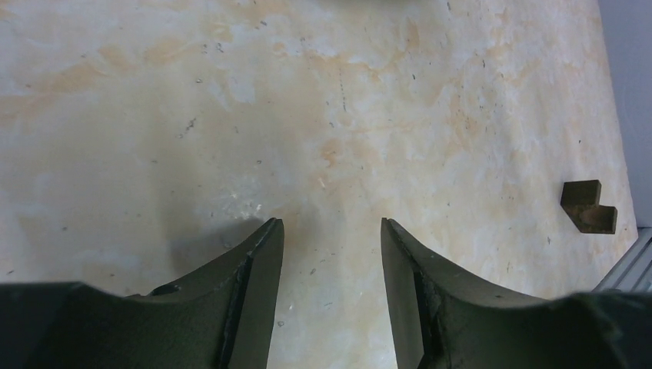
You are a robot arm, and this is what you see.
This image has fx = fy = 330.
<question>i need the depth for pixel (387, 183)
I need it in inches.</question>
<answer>approximately 8.0in</answer>
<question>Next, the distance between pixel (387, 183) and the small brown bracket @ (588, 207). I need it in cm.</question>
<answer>approximately 25.5cm</answer>
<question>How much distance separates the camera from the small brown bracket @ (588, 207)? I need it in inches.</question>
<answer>approximately 12.9in</answer>
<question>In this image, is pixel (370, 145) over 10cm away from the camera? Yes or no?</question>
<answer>yes</answer>
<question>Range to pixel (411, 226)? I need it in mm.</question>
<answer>approximately 213mm</answer>
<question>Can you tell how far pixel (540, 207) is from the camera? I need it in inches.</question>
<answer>approximately 12.5in</answer>
